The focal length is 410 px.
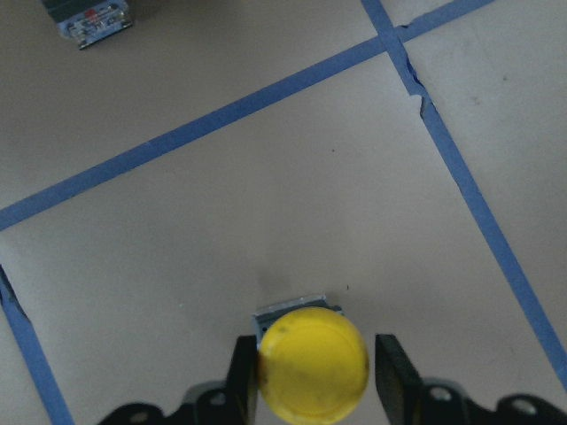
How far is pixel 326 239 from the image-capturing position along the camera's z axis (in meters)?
0.218

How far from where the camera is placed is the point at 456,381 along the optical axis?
0.213 meters

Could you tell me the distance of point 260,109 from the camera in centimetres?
22.4

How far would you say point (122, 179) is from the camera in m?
0.218

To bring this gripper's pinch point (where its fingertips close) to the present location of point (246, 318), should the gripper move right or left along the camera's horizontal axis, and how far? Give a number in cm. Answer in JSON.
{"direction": "left", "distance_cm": 3.2}

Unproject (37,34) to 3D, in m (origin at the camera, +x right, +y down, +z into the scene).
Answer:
(-0.135, -0.097, 0.223)

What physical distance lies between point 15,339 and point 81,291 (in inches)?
1.58

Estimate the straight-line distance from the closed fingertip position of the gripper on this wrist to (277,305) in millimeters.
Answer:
56

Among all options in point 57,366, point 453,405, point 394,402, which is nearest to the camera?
point 453,405

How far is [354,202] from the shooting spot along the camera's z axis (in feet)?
0.725

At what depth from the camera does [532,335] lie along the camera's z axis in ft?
0.712

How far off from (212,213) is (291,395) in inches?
4.33

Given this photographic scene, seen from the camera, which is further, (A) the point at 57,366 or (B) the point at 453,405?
(A) the point at 57,366

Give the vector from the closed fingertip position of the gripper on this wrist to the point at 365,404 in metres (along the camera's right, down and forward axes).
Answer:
(0.029, 0.040, 0.050)

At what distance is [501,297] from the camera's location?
219mm

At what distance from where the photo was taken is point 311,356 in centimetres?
13.6

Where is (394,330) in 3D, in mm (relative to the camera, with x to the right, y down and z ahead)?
(57, 62, 214)

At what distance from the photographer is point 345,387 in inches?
5.33

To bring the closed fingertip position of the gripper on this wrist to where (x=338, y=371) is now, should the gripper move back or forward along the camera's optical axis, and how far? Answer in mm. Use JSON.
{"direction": "back", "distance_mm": 24}

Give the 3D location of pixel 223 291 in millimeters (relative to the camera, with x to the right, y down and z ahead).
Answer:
(-32, 41, 213)

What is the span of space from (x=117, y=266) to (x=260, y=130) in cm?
10.3

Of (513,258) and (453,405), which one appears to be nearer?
(453,405)

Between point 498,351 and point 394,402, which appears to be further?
point 498,351

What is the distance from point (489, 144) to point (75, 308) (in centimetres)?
23.7

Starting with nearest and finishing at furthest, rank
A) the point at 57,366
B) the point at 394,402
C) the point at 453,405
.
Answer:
1. the point at 453,405
2. the point at 394,402
3. the point at 57,366

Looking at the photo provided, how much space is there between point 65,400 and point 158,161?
5.08 inches
